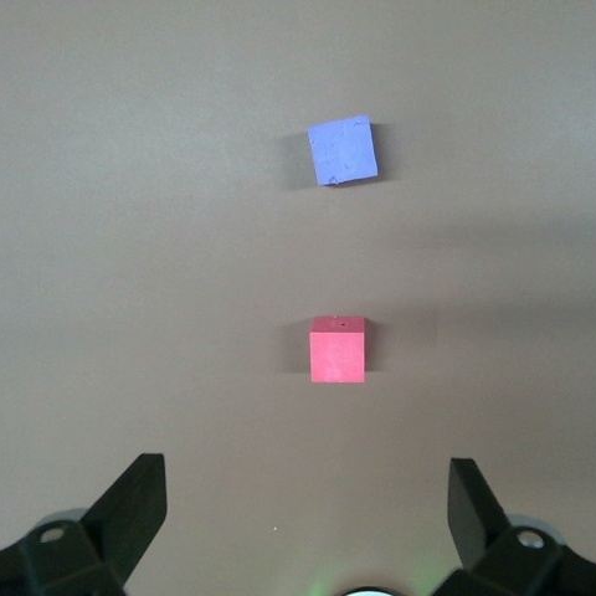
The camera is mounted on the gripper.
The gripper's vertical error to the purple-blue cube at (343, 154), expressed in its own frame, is 18.2 cm up.
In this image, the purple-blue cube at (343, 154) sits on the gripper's right.
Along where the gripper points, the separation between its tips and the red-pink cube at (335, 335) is 36.5 cm.
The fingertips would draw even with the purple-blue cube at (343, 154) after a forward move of 33.2 cm.
